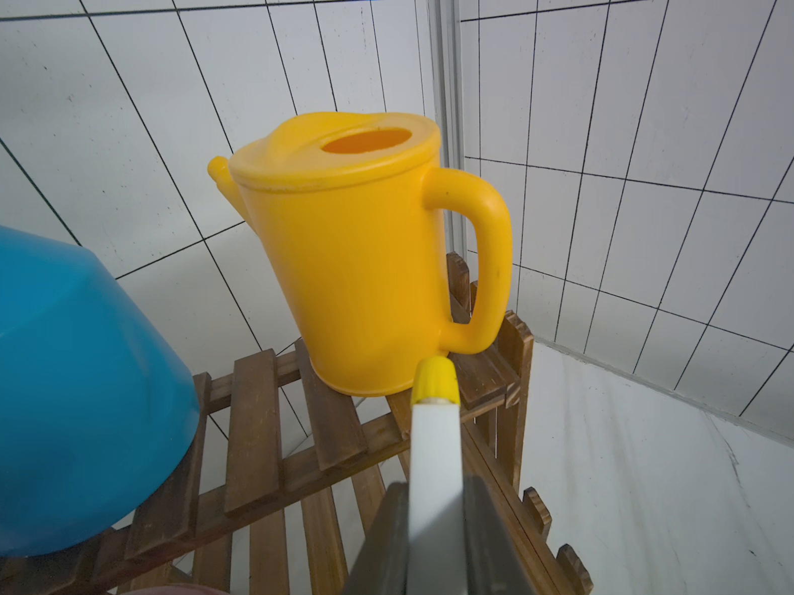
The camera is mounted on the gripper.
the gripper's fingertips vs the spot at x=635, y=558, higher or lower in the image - Higher.
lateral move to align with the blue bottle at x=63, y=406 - 12.2 centimeters left.
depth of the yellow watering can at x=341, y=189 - 11.6 centimeters.
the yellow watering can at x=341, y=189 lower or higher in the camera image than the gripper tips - Higher.
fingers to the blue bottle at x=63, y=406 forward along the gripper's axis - 2.5 centimeters.
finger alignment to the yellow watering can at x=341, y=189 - 2.7 centimeters left, 6.8 centimeters up.
